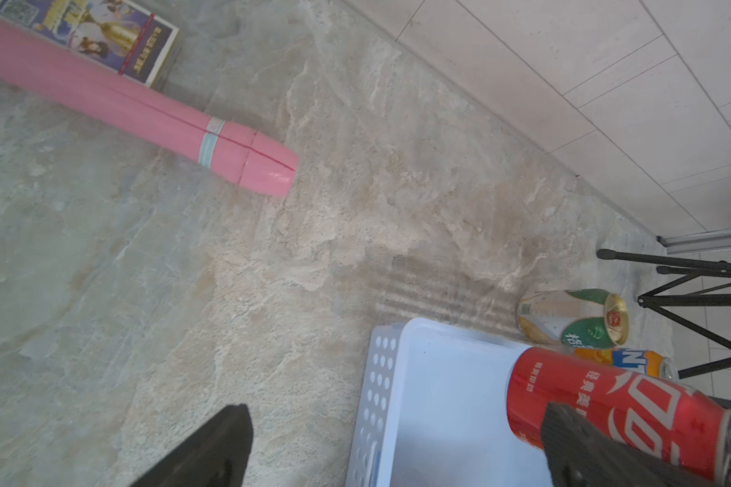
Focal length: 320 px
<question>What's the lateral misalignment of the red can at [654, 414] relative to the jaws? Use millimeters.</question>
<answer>The lateral move that lines the hand up with the red can at [654, 414] is 132 millimeters to the right.</answer>
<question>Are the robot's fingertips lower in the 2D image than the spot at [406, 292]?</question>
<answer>Yes.</answer>
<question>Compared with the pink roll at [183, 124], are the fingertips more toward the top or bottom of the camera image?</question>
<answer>The fingertips are nearer the bottom of the camera image than the pink roll at [183, 124].</answer>
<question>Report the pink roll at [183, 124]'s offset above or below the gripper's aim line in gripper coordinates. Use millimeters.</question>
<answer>The up/down move of the end effector in its own frame that lines it up with the pink roll at [183, 124] is 53 millimeters up.</answer>
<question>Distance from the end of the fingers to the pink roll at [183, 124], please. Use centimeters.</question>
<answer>Measured from the fingertips, the pink roll at [183, 124] is 23.8 centimeters away.</answer>
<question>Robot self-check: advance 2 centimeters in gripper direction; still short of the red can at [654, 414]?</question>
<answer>yes</answer>
